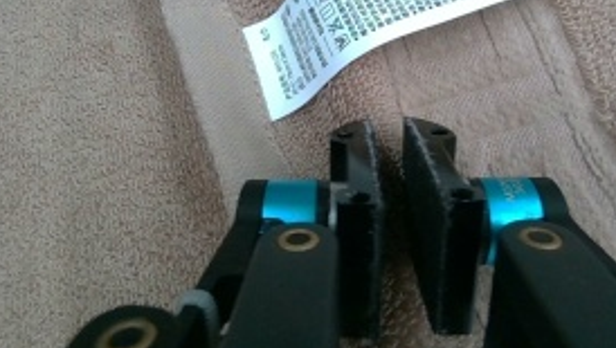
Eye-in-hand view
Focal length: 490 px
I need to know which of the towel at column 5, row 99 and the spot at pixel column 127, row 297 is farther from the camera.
the towel at column 5, row 99

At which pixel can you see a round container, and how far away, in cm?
can't see any round container

